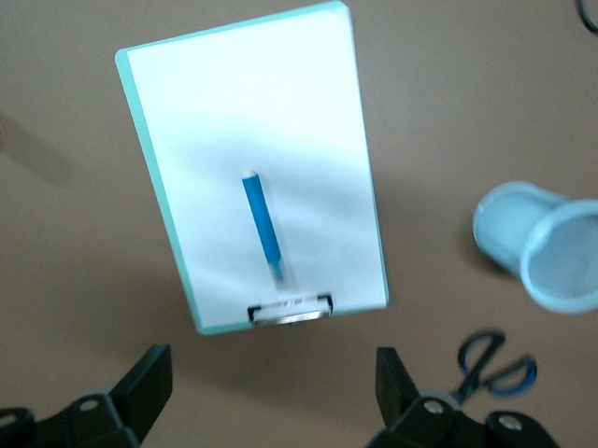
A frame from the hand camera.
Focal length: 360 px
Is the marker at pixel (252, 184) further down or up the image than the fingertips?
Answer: In the image, the marker at pixel (252, 184) appears further up.
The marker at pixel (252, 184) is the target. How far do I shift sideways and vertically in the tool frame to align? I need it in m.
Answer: Move 0.035 m to the left and 0.077 m up.
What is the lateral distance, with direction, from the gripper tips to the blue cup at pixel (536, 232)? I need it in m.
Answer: It comes to 0.195 m to the right.
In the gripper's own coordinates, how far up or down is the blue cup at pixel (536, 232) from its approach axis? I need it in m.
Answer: Move the gripper 0.040 m up.
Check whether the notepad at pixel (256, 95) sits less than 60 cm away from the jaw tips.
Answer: Yep
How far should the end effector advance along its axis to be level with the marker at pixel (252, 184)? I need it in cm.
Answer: 20.6 cm or so.
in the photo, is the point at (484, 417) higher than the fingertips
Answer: Nope.
